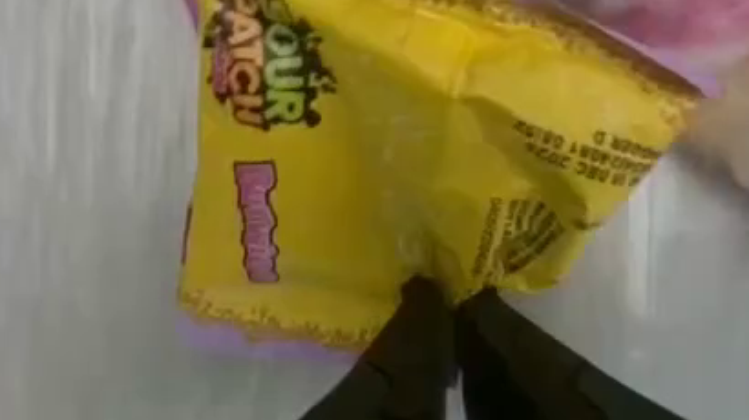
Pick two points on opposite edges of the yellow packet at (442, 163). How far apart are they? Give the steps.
Real size ≈ 7.0 cm
Edges: (199, 137), (633, 185)
Size in the image = √((633 - 199)² + (185 - 137)²) = 437 px
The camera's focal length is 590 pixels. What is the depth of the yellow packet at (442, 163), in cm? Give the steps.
Depth = focal length · real size / size in the image = 590 · 7.0 / 437 = 9.5 cm
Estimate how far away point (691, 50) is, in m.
0.101
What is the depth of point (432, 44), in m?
0.087
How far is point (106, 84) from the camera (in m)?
0.115
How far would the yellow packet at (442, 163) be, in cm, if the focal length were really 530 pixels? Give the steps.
Depth = focal length · real size / size in the image = 530 · 7.0 / 437 = 8.5 cm
